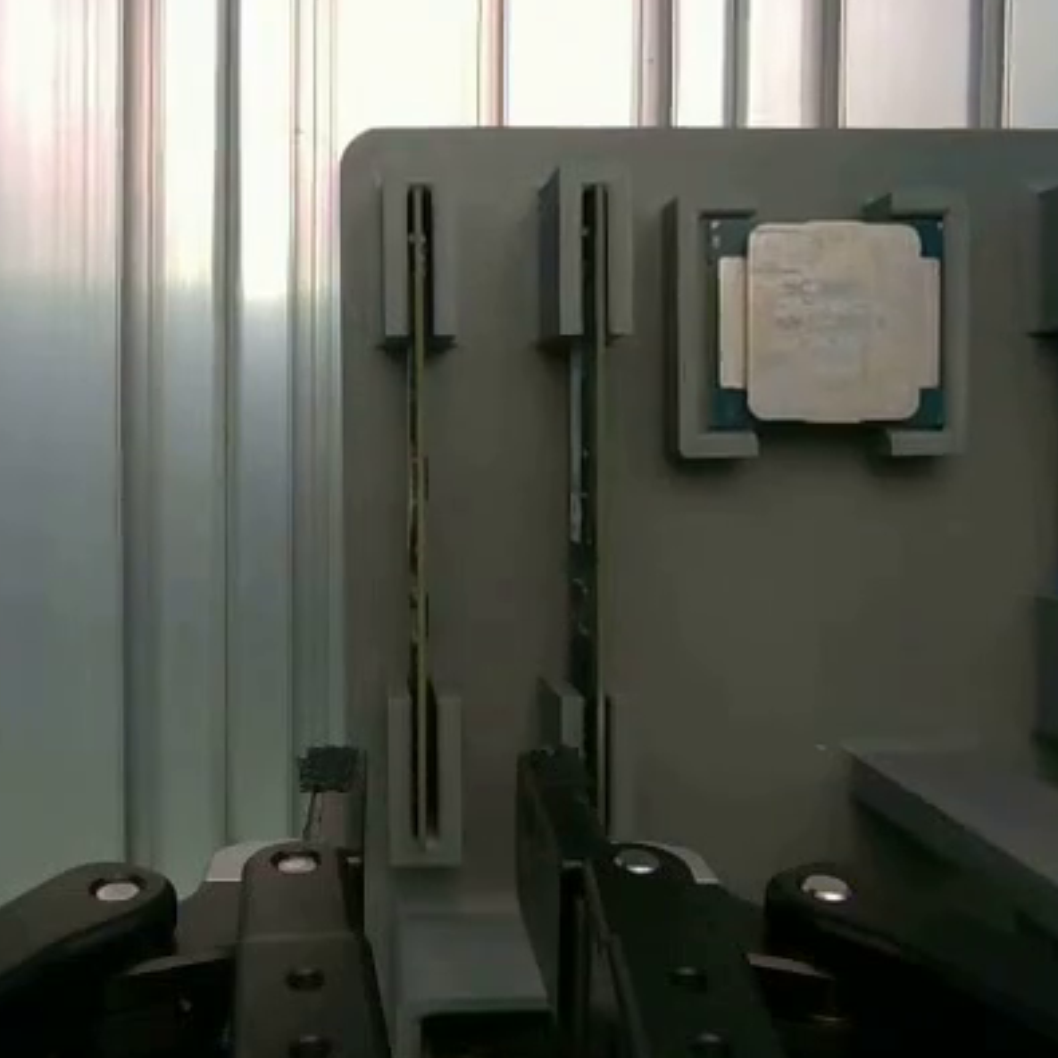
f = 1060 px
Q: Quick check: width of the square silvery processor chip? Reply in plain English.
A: About 43 mm across.
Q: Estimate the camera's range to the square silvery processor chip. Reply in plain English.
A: Around 228 mm.
